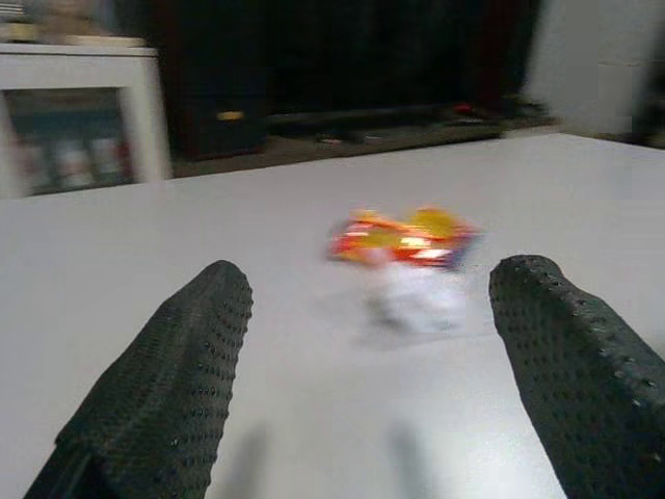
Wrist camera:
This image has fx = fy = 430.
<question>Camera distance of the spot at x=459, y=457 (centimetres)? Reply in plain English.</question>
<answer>About 18.0 cm.</answer>
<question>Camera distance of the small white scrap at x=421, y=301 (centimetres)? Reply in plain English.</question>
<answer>About 28.0 cm.</answer>
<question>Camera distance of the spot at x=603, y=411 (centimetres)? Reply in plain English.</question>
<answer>About 6.3 cm.</answer>
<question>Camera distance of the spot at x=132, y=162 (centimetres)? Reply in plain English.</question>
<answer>About 96.0 cm.</answer>
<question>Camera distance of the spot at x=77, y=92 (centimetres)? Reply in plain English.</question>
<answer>About 86.2 cm.</answer>
